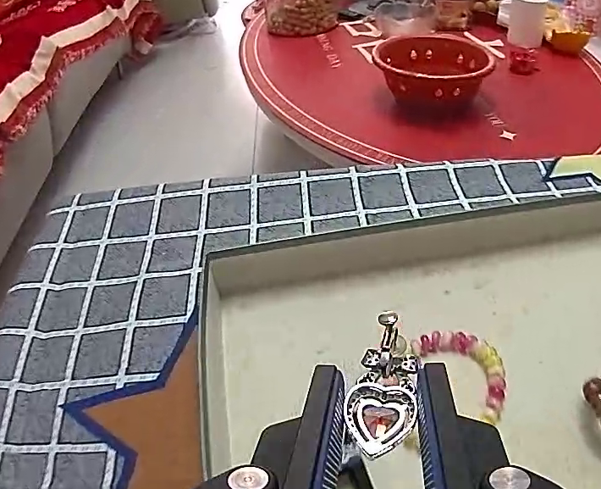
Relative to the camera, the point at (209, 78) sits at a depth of 77.4 in.
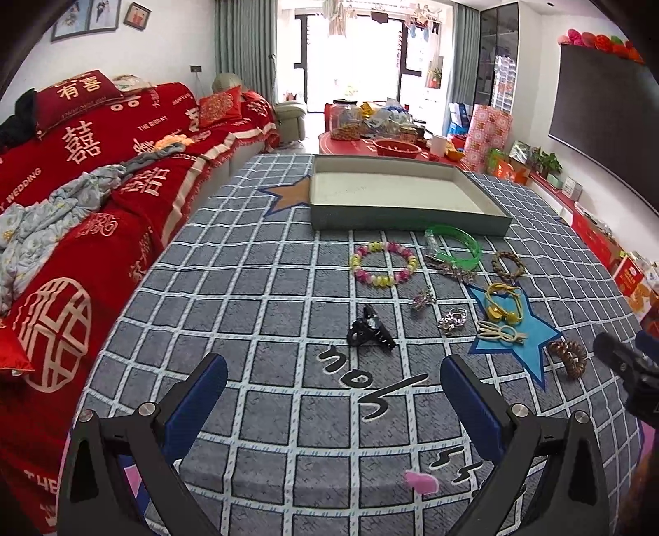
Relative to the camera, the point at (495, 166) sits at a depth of 78.1 in.
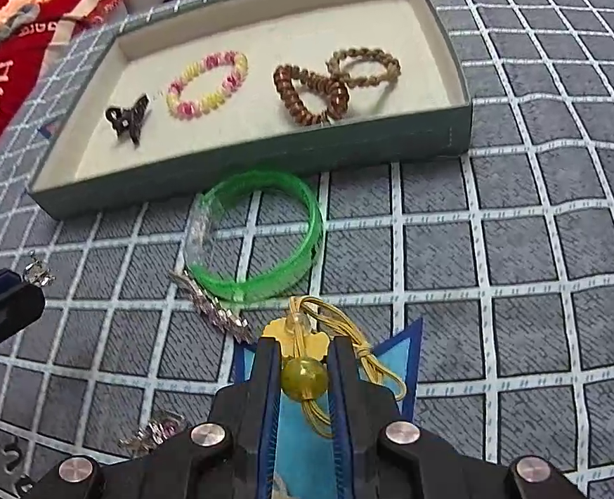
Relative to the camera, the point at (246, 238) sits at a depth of 9.1 in.
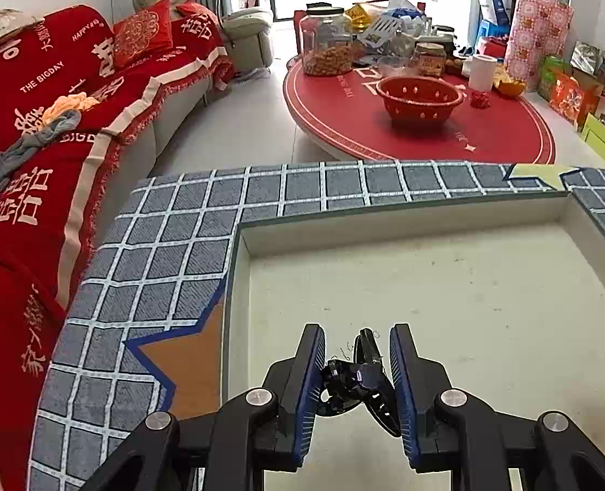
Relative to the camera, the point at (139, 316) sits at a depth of 9.4 in.
